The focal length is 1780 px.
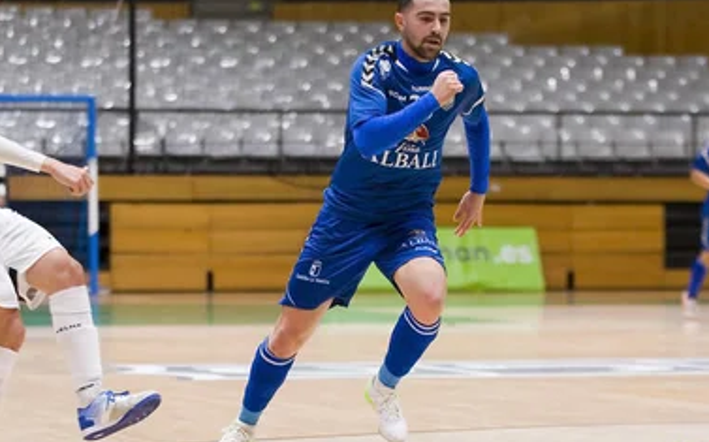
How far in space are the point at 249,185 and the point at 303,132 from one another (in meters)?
1.41

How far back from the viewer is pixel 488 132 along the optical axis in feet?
26.5

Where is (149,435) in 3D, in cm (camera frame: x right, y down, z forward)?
(-95, 100, 825)

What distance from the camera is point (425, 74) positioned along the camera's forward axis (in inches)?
301

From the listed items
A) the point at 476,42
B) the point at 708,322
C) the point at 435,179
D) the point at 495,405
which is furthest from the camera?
the point at 476,42

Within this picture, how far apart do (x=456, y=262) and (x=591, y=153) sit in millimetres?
2591

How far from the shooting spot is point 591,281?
23845 millimetres

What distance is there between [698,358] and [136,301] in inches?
349

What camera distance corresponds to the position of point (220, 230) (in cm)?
2262

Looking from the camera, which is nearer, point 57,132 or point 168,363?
point 168,363

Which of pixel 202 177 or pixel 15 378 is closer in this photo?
pixel 15 378

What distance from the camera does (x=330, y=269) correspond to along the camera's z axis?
25.1 ft

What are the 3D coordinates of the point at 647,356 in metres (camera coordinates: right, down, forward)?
(2.15, 0.99, 13.12)

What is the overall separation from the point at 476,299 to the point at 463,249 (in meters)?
1.96

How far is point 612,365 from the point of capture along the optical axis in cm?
1230

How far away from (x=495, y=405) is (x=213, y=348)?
174 inches

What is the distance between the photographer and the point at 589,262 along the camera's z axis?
23.8 m

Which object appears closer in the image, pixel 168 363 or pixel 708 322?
pixel 168 363

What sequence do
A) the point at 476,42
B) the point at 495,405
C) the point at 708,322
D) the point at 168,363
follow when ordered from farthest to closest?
the point at 476,42, the point at 708,322, the point at 168,363, the point at 495,405

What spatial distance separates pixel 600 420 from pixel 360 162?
2.12 m

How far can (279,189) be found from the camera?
74.3 ft

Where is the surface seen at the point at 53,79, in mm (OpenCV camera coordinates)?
(-4028, -1889, 23779)

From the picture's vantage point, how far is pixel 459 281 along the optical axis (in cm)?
2315
